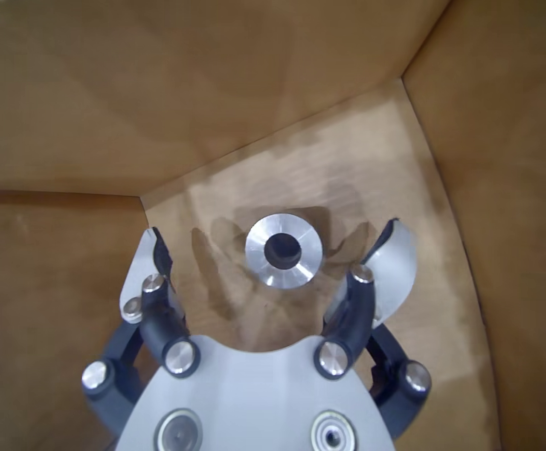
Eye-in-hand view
Operator: Let me know the depth of the point at (416, 87).
Robot: ~0.114 m
Operator: Compare the depth of the point at (359, 217) and the point at (436, 64). Which is farther?
Robot: the point at (359, 217)
Operator: What's the spatial distance between the point at (280, 58) and the point at (416, 87)?
Robot: ~0.096 m
Operator: camera to the point at (108, 89) distance pls
Robot: ~0.061 m
Operator: Is the point at (42, 263) in front of the point at (280, 58), as seen from the camera?
Robot: no
Operator: Give me the depth of the point at (88, 276).
Robot: ~0.115 m
